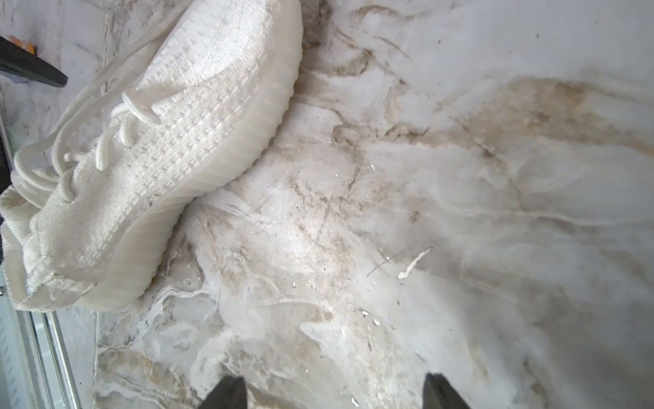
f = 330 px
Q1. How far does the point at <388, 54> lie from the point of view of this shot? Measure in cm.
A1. 14.9 cm

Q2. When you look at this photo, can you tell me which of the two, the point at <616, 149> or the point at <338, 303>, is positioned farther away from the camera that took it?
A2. the point at <338, 303>

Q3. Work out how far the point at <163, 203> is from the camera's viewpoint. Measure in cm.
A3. 18.0 cm

